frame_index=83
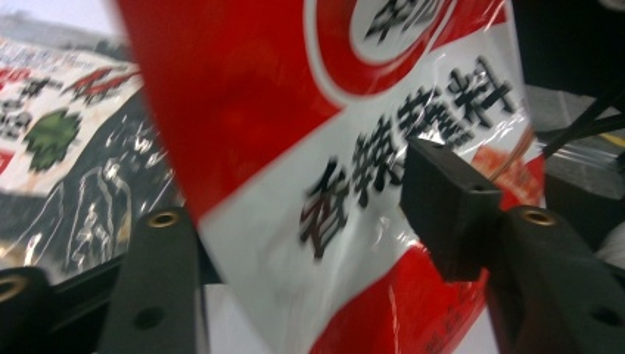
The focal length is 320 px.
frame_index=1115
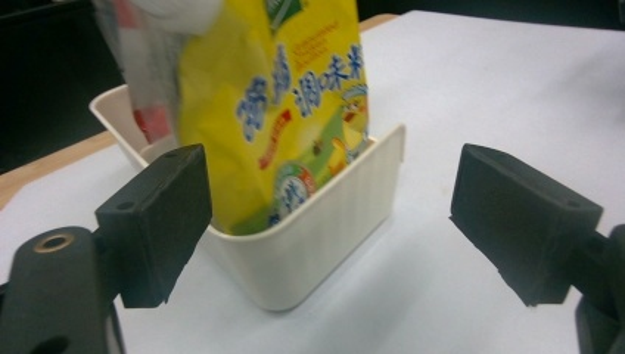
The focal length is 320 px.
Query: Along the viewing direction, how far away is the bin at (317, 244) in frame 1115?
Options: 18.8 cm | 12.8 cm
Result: 18.8 cm
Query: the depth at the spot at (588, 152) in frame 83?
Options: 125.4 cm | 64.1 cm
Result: 125.4 cm
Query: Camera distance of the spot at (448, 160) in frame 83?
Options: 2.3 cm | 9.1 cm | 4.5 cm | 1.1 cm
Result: 9.1 cm
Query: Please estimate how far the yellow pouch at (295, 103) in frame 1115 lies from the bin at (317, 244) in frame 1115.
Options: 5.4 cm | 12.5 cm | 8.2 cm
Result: 8.2 cm
